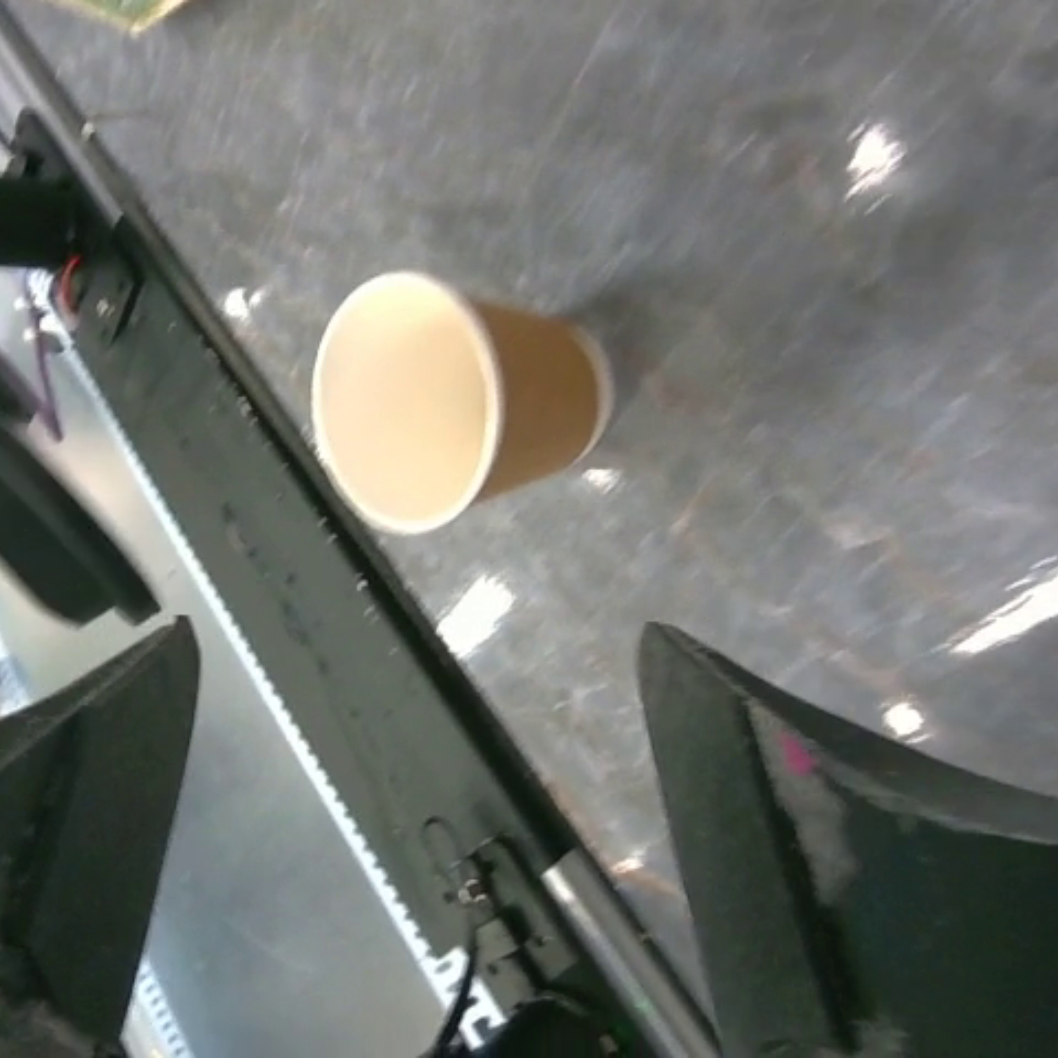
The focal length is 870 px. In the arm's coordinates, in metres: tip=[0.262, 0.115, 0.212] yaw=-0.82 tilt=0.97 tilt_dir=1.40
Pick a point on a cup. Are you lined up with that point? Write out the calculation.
Cup: at (455, 397)
Where the gripper would land if lowered vertically: (807, 521)
Error right in the image ≈ -0.142 m
Error up in the image ≈ 0.044 m
Image right, in the arm's axes = (cos(yaw), sin(yaw)) = (cos(-0.82), sin(-0.82)) = (0.682, -0.731)
Image up, in the arm's axes = (-sin(yaw), cos(yaw)) = (0.731, 0.682)
Move = error right × image right + error up × image up = -0.142 × (0.682, -0.731) + 0.044 × (0.731, 0.682) = (-0.065, 0.134) m
Goal = tip + move = (0.262, 0.115) + (-0.065, 0.134) = (0.197, 0.249) m
Distance to move = √((-0.065)² + 0.134²) = 0.149 m
Lined up (within 0.02 m)? 0.149 ≥ 0.02, so no
